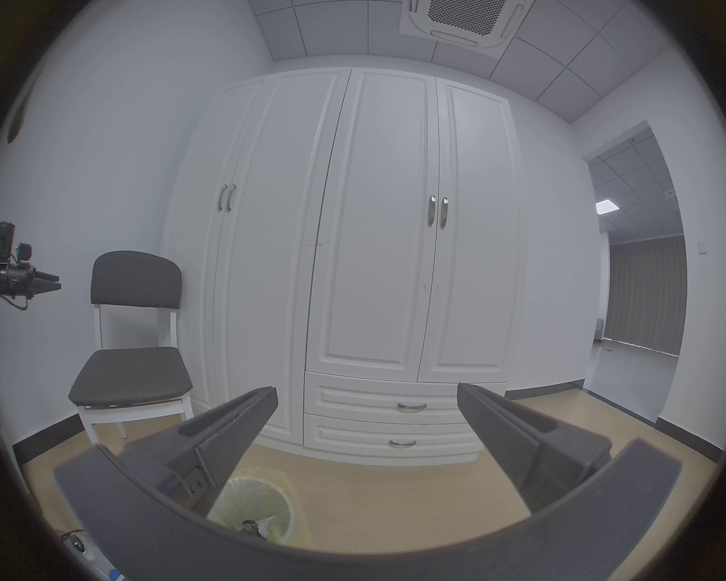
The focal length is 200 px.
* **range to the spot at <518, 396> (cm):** 119.1
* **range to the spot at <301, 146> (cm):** 62.4
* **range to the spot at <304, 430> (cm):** 66.4
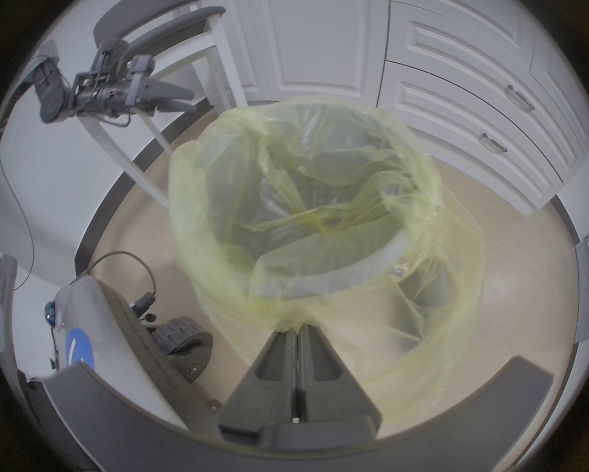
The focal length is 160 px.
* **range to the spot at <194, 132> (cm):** 68.5
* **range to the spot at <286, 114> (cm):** 15.8
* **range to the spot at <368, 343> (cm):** 22.5
